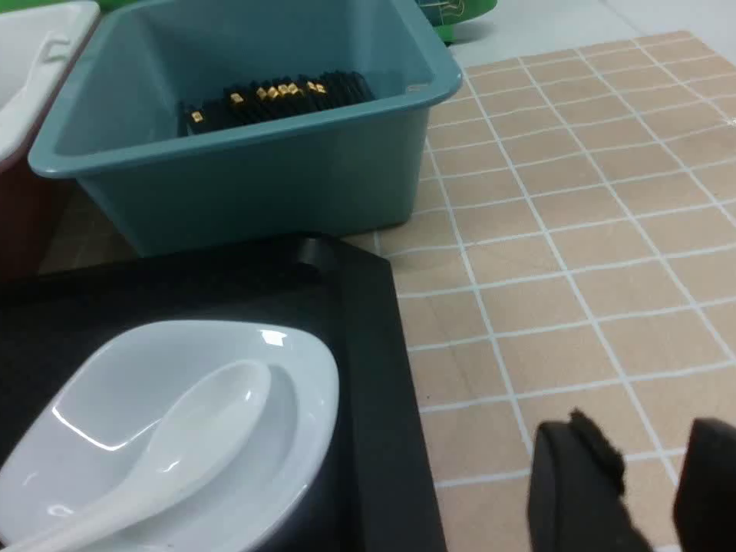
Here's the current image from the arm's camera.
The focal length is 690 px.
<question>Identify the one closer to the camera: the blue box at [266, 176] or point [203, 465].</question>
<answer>Point [203, 465] is nearer the lens.</answer>
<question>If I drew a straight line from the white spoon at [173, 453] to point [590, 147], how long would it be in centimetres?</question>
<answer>About 33.6 cm.</answer>
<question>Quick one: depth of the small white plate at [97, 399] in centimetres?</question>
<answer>Estimated at 30.7 cm.</answer>
